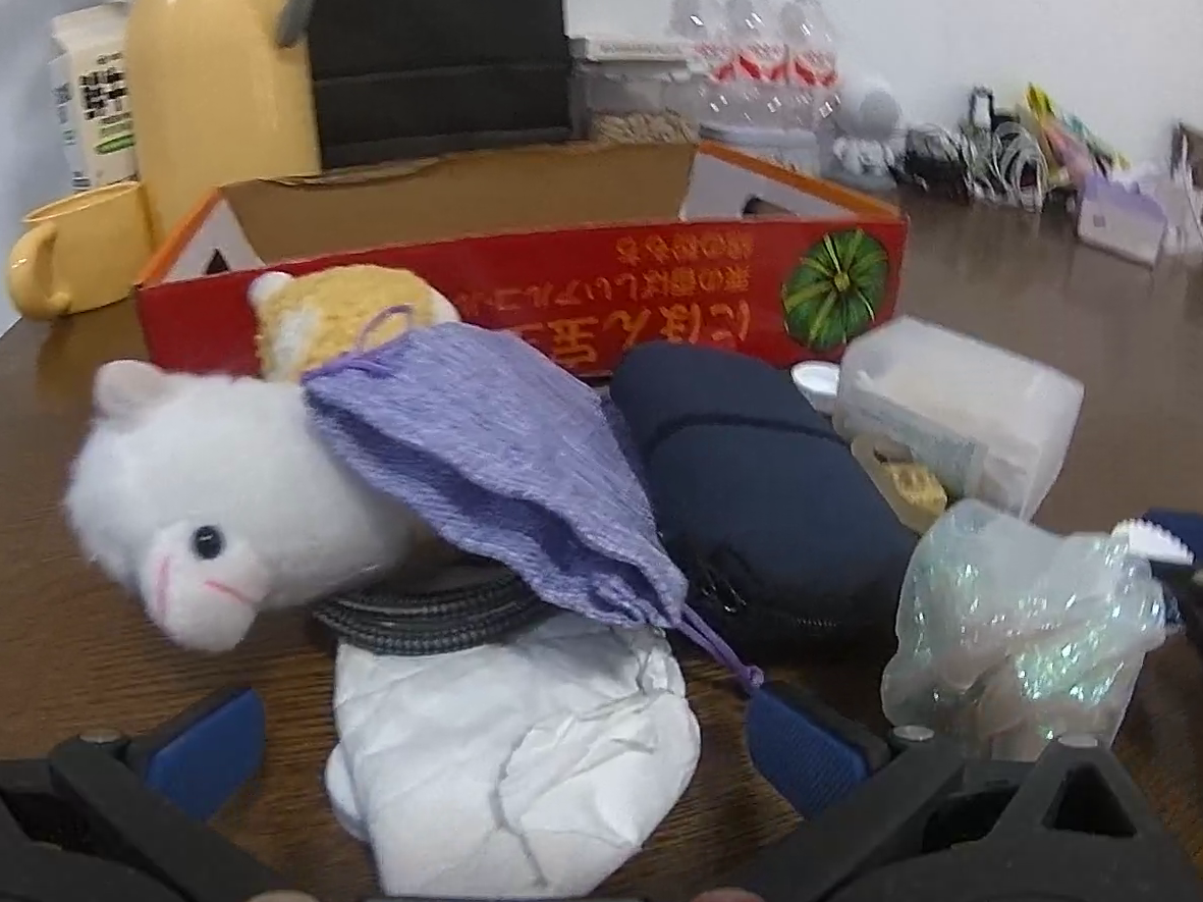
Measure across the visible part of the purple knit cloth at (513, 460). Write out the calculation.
Real size ≈ 8.7 cm
Endpoints: (359, 353), (685, 581)
Size in the image = √((685 − 359)² + (581 − 353)²) = 398 px
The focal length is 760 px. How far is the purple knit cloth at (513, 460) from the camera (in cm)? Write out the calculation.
Depth = focal length × real size ÷ size in the image = 760 × 8.7 ÷ 398 = 16.6 cm
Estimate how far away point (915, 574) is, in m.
0.138
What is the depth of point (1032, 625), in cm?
11.8
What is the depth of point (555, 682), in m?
0.163
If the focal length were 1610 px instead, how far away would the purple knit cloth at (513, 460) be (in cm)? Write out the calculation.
Depth = focal length × real size ÷ size in the image = 1610 × 8.7 ÷ 398 = 35.2 cm
